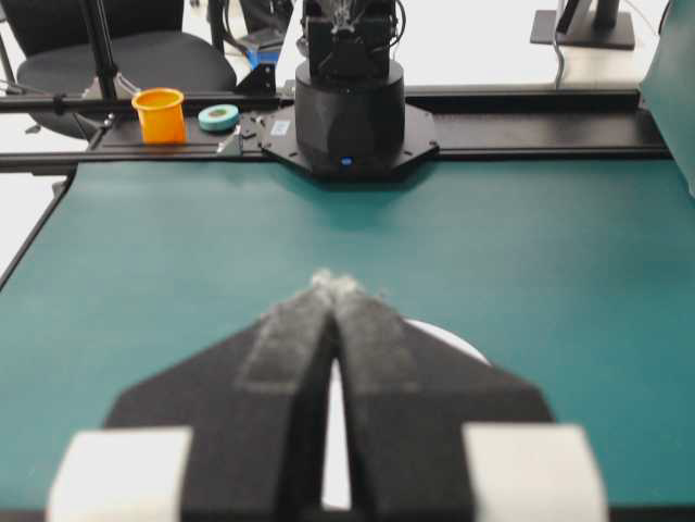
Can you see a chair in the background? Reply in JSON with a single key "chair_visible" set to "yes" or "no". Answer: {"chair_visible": "yes"}
hey which is further back, the orange cup seen at (160, 114) or pixel (420, 299) Answer: When the orange cup seen at (160, 114) and pixel (420, 299) are compared by camera distance, the farther is the orange cup seen at (160, 114).
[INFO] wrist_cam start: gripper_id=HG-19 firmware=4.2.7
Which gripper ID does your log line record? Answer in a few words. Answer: HG-19
Would pixel (661, 469) be more than 92 cm from the camera in this shot? Yes or no? Answer: no
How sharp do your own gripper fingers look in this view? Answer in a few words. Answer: Blurry and out of focus
Depth reading at pixel (451, 296)? Answer: The estimated depth of pixel (451, 296) from the camera is 60.3 cm.
Along the viewing direction, how far away is pixel (287, 220)? Answer: Pixel (287, 220) lies at roughly 70.4 cm from the camera.
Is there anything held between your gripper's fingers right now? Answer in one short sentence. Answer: No, I don't appear to be holding anything.
